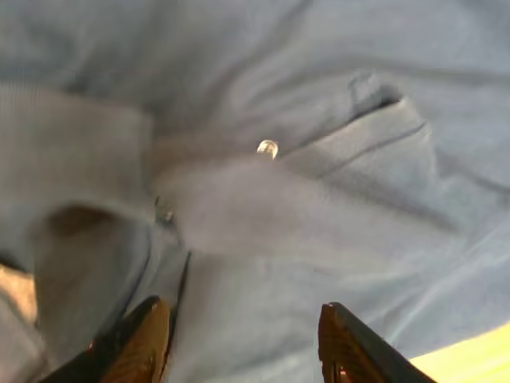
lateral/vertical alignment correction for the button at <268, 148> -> right 1.2 centimeters, up 0.9 centimeters
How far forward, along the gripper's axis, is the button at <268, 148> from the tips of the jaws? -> 11.3 centimeters
